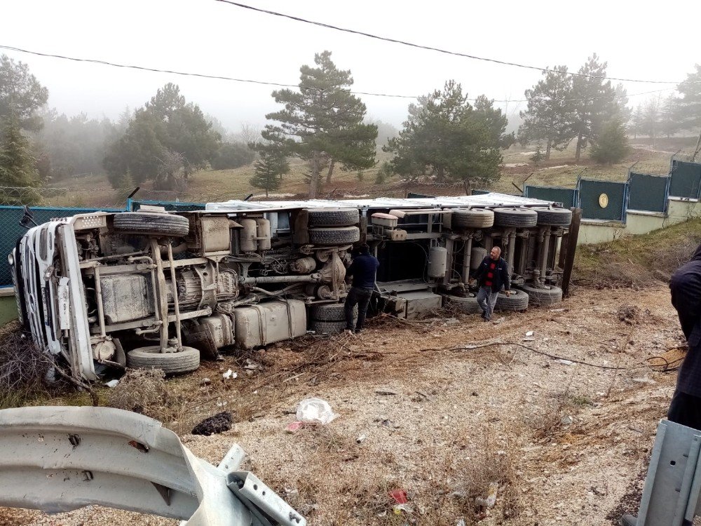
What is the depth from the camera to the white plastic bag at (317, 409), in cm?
480.9
